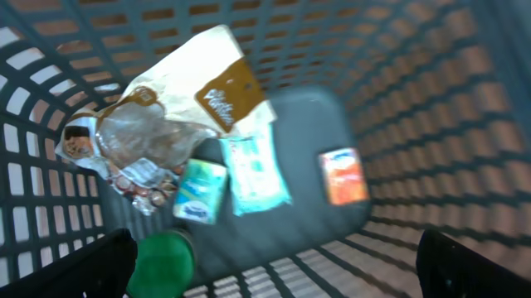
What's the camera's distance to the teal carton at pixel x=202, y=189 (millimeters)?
340 millimeters
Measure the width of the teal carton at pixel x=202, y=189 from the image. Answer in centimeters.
5.4 centimeters
